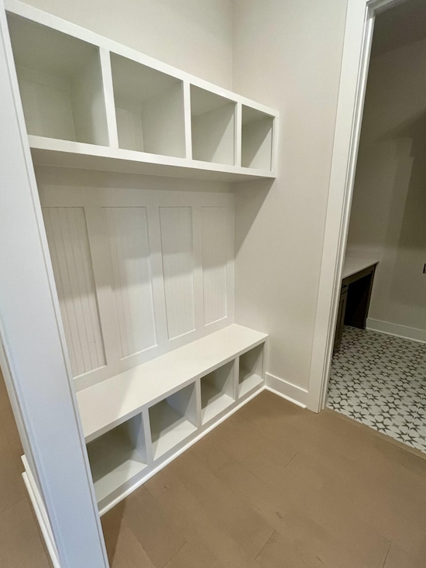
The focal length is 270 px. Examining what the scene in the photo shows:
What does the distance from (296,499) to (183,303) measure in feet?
3.87

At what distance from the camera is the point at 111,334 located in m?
1.43

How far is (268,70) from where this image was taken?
1619mm

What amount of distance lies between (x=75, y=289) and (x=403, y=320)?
3065 mm

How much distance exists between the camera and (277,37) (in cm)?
155

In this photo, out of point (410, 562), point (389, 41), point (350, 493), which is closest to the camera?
point (410, 562)

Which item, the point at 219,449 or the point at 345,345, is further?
the point at 345,345

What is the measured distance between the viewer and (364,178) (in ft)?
9.64

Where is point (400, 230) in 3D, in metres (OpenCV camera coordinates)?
(1.85, -0.52, 2.78)

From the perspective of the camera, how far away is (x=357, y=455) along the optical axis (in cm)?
149

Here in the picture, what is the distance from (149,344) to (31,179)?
46.3 inches

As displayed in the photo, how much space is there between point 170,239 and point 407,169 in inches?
96.7

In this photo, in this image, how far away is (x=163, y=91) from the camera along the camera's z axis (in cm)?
127

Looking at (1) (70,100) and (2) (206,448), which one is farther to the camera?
(2) (206,448)

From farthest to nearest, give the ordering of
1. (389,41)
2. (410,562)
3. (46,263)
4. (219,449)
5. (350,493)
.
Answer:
(389,41) > (219,449) > (350,493) > (410,562) > (46,263)

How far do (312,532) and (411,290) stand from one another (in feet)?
8.08

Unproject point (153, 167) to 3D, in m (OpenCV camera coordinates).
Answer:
(-0.27, -0.52, 1.24)

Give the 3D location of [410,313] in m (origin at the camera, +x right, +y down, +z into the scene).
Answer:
(1.97, 0.30, 2.79)

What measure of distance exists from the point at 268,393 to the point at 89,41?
211 cm

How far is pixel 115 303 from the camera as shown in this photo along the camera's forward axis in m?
1.42

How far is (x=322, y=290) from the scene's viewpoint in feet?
5.34

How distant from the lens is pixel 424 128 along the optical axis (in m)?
2.53
